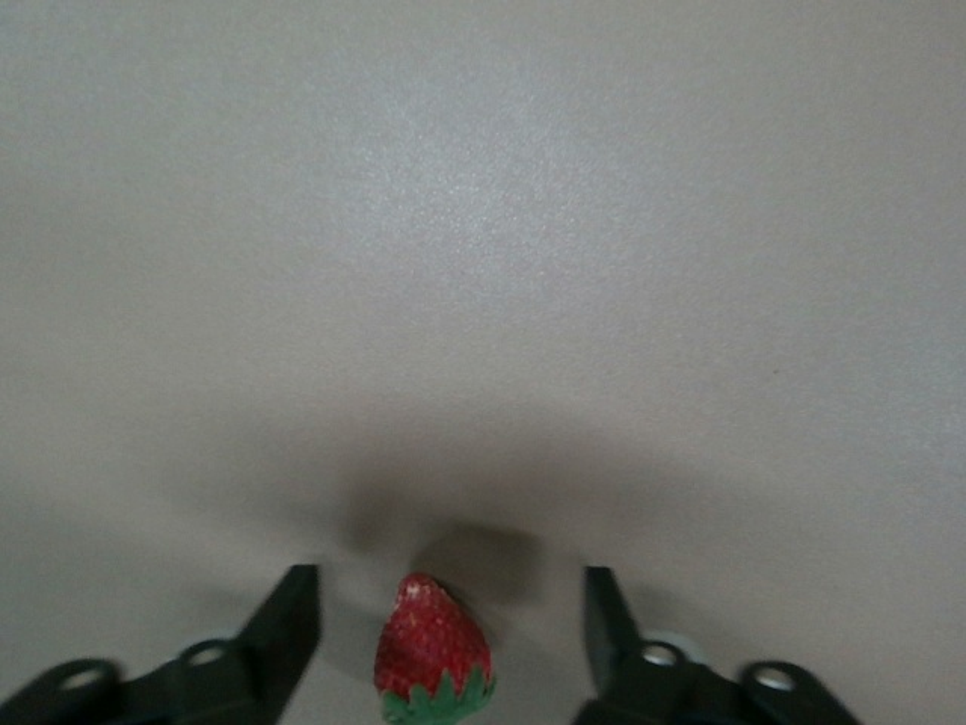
* **camera range to the strawberry:** 14 centimetres
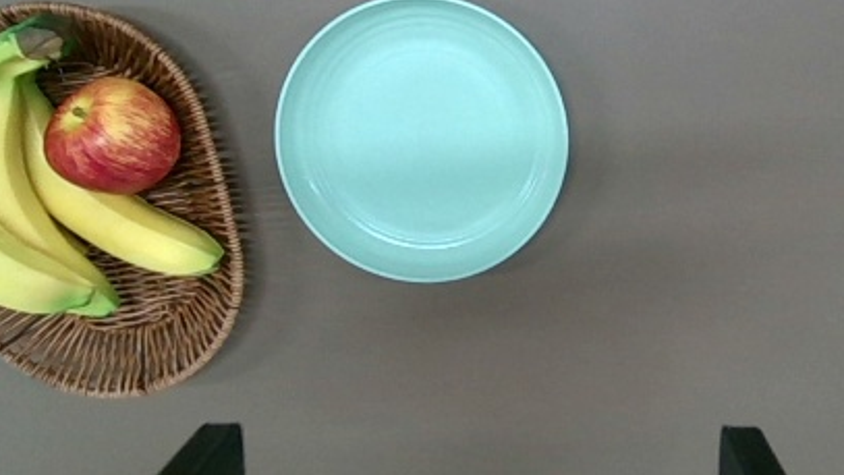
* **camera range to the mint-green plate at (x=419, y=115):** 56 centimetres
